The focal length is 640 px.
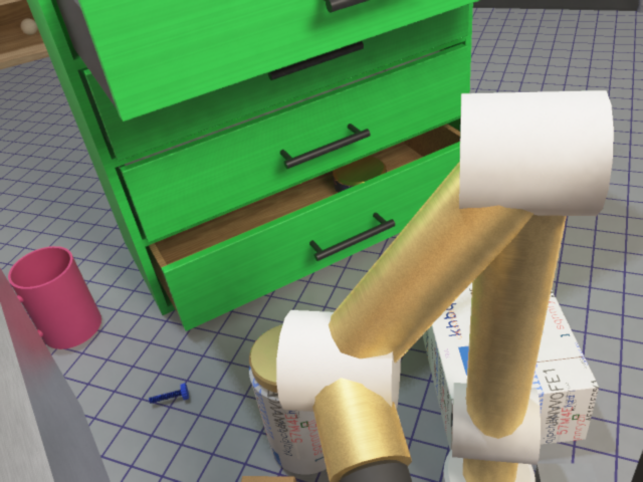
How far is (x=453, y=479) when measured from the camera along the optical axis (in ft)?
1.977

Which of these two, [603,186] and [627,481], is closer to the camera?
[603,186]

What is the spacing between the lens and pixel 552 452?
0.650 meters

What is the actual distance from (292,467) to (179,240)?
438 millimetres

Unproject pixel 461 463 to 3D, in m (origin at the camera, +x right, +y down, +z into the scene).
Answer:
(0.135, 0.214, 0.614)

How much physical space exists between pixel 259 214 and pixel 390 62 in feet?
1.046

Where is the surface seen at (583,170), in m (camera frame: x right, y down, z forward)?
(0.124, -0.034, 0.302)

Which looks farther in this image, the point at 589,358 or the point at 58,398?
the point at 589,358

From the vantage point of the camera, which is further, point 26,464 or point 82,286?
point 82,286

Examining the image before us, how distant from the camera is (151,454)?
0.703 m

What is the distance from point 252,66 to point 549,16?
1175 mm

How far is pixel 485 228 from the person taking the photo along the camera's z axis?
1.084ft

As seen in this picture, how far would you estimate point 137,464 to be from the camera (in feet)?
2.280

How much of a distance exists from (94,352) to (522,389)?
572 mm

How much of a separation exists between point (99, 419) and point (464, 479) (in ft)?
1.381

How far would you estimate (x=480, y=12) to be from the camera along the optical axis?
5.123 feet

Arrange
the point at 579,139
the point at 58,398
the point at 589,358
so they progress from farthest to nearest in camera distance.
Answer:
the point at 589,358 > the point at 58,398 > the point at 579,139

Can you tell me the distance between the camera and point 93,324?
0.853 meters

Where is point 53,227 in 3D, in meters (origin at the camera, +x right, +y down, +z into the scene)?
(-0.446, -0.023, 1.062)

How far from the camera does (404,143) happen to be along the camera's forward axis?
111.0 cm

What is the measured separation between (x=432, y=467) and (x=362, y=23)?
0.443 m

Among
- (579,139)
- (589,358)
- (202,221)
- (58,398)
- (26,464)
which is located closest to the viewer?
(579,139)

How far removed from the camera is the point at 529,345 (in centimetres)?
42.8
